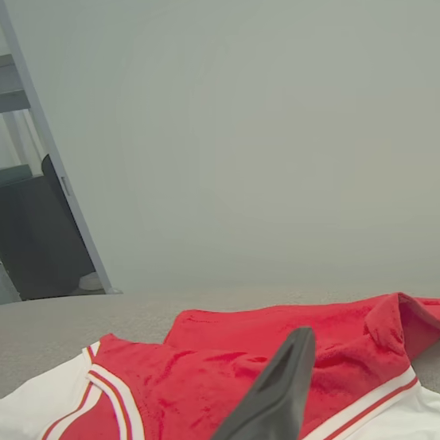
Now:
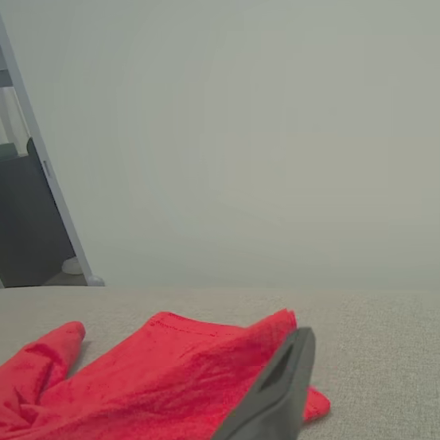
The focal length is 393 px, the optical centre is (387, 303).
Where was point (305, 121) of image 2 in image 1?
[315, 123]
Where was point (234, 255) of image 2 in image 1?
[249, 260]
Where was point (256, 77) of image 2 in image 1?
[265, 82]
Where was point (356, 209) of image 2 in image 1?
[369, 208]
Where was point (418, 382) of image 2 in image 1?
out of view
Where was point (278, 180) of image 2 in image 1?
[291, 183]
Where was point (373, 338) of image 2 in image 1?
hidden
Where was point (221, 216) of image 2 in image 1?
[235, 221]
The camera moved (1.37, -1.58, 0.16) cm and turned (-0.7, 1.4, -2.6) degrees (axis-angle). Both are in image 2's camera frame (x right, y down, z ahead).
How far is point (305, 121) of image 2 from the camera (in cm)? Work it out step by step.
Match in image 1: (315, 123)
Lens distortion: small
Corrected for the turn = (315, 123) rotated by (0.7, -1.4, 2.6) degrees = (313, 113)
Shift in x = 313 - 305 = 8 px, too small to triangulate
Depth by eye ≈ 70.9 cm
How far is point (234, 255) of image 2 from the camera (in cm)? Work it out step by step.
Match in image 1: (249, 260)
Lens distortion: small
Corrected for the turn = (249, 260) rotated by (0.7, -1.4, 2.6) degrees = (240, 248)
Shift in y = 248 - 255 = -7 px, too small to triangulate
Depth by eye ≈ 85.4 cm
